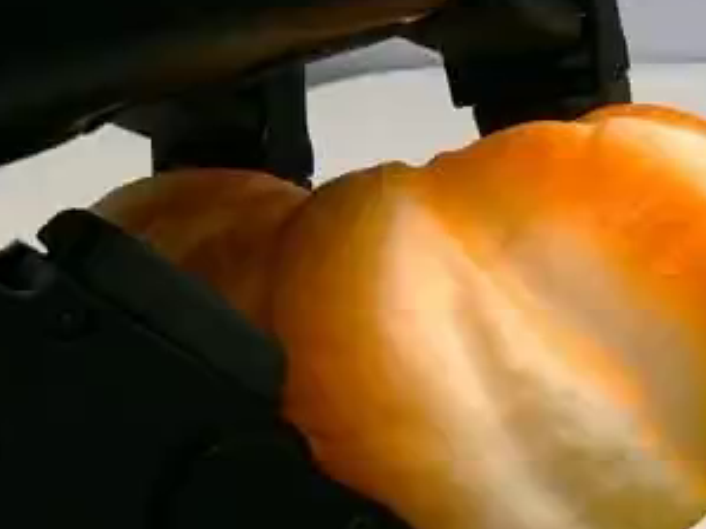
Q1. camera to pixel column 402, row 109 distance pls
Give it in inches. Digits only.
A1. 17.6

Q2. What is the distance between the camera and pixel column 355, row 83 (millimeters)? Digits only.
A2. 458

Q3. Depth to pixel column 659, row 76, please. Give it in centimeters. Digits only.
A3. 51.2

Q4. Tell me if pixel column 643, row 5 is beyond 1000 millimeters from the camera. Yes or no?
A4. No

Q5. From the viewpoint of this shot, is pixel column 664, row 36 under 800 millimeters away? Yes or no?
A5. Yes

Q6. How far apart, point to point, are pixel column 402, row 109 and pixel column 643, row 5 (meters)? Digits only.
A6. 0.164

